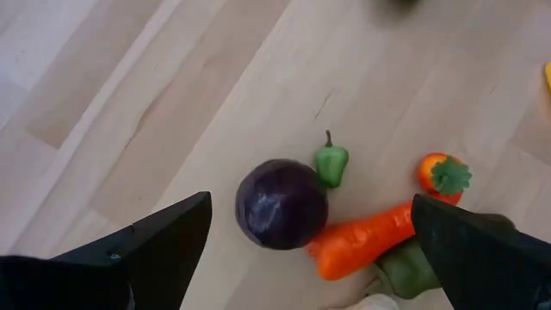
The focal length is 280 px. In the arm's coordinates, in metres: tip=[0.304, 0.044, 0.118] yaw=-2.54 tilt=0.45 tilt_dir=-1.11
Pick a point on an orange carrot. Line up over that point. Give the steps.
Orange carrot: pixel (366, 243)
Going straight down, the gripper lands at: (285, 197)
Gap right in the image ≈ 0.062 m
Gap up in the image ≈ -0.034 m
Image right, in the arm's axes = (cos(yaw), sin(yaw)) = (cos(-2.54), sin(-2.54)) = (-0.824, -0.566)
Image up, in the arm's axes = (-sin(yaw), cos(yaw)) = (0.566, -0.824)
Move = gap right × image right + gap up × image up = 0.062 × (-0.824, -0.566) + (-0.034) × (0.566, -0.824) = (-0.070, -0.007) m
Goal = tip + move = (0.304, 0.044) + (-0.070, -0.007) = (0.234, 0.037) m
Length of the move = √((-0.070)² + (-0.007)²) = 0.070 m
Lined up before moving (within 0.02 m)? 0.070 ≥ 0.02, so no
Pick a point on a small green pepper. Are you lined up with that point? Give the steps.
Small green pepper: pixel (331, 164)
Going straight down, the gripper lands at: (285, 197)
Gap right in the image ≈ 0.040 m
Gap up in the image ≈ 0.026 m
Image right, in the arm's axes = (cos(yaw), sin(yaw)) = (cos(-2.54), sin(-2.54)) = (-0.824, -0.566)
Image up, in the arm's axes = (-sin(yaw), cos(yaw)) = (0.566, -0.824)
Move = gap right × image right + gap up × image up = 0.040 × (-0.824, -0.566) + 0.026 × (0.566, -0.824) = (-0.018, -0.044) m
Goal = tip + move = (0.304, 0.044) + (-0.018, -0.044) = (0.286, 0.000) m
Length of the move = √((-0.018)² + (-0.044)²) = 0.048 m
Lined up (within 0.02 m)? 0.048 ≥ 0.02, so no
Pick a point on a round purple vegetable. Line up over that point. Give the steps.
Round purple vegetable: pixel (281, 204)
Going straight down, the gripper lands at: (285, 197)
Gap right in the image ≈ -0.003 m
Gap up in the image ≈ -0.004 m
Image right, in the arm's axes = (cos(yaw), sin(yaw)) = (cos(-2.54), sin(-2.54)) = (-0.824, -0.566)
Image up, in the arm's axes = (-sin(yaw), cos(yaw)) = (0.566, -0.824)
Move = gap right × image right + gap up × image up = -0.003 × (-0.824, -0.566) + (-0.004) × (0.566, -0.824) = (0.000, 0.005) m
Goal = tip + move = (0.304, 0.044) + (0.000, 0.005) = (0.304, 0.049) m
Length of the move = √(0.000² + 0.005²) = 0.005 m
Lined up before moving (within 0.02 m)? 0.005 < 0.02, so yes
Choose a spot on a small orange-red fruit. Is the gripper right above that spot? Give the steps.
Small orange-red fruit: pixel (441, 173)
Going straight down, the gripper lands at: (285, 197)
Gap right in the image ≈ 0.129 m
Gap up in the image ≈ 0.018 m
Image right, in the arm's axes = (cos(yaw), sin(yaw)) = (cos(-2.54), sin(-2.54)) = (-0.824, -0.566)
Image up, in the arm's axes = (-sin(yaw), cos(yaw)) = (0.566, -0.824)
Move = gap right × image right + gap up × image up = 0.129 × (-0.824, -0.566) + 0.018 × (0.566, -0.824) = (-0.096, -0.088) m
Goal = tip + move = (0.304, 0.044) + (-0.096, -0.088) = (0.208, -0.044) m
Length of the move = √((-0.096)² + (-0.088)²) = 0.130 m
Lined up (within 0.02 m)? 0.130 ≥ 0.02, so no
